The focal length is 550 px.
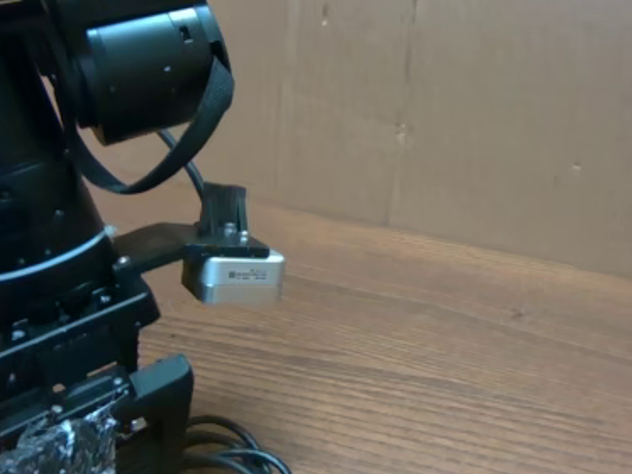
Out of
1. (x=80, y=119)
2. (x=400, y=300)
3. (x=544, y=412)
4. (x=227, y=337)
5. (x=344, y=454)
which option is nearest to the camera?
(x=80, y=119)

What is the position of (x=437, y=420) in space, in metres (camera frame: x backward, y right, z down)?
(-0.359, 0.082, 0.123)

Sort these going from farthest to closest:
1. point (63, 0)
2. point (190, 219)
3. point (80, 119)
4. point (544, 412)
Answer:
point (190, 219)
point (544, 412)
point (80, 119)
point (63, 0)

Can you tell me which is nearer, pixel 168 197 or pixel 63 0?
pixel 63 0

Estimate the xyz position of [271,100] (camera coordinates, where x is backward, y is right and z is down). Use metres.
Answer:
(-0.665, -0.050, -0.161)

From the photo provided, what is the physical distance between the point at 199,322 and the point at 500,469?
25.7cm

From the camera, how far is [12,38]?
213mm

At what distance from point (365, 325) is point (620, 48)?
361 mm

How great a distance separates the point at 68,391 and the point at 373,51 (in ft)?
1.594

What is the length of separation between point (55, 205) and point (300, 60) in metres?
0.457

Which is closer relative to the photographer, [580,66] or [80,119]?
[80,119]

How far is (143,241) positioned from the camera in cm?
26.9

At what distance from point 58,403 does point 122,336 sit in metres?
0.032

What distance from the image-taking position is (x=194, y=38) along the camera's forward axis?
0.234 meters

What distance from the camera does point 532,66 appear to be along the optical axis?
536 millimetres

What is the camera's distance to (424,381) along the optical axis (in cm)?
39.6

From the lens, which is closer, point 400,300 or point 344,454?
point 344,454

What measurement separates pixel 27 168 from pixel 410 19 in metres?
0.454

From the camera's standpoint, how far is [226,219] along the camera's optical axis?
29.0cm

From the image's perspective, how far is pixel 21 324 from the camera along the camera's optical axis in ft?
0.739

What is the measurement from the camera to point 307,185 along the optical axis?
68.4 centimetres

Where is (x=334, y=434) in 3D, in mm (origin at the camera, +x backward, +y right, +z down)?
(-349, 12, 126)

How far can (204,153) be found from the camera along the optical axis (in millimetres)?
727
